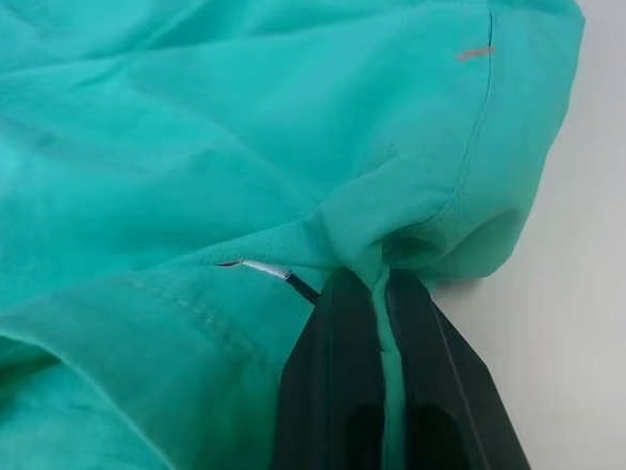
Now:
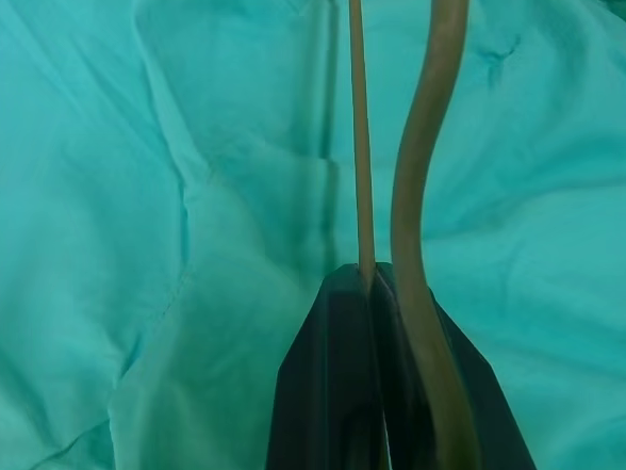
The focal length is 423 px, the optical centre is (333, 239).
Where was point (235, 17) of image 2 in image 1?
out of view
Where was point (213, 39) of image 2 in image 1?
out of view
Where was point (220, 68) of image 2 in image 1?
out of view
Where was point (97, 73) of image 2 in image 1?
out of view
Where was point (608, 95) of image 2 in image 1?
out of view
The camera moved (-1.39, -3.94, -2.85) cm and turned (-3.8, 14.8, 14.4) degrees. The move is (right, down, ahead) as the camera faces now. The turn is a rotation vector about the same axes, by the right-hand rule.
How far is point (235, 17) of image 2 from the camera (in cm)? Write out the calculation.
Same point in image 1: out of view, so can't triangulate
Estimated depth ≈ 18.1 cm
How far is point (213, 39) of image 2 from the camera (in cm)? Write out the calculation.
Same point in image 1: out of view, so can't triangulate
Estimated depth ≈ 17.6 cm
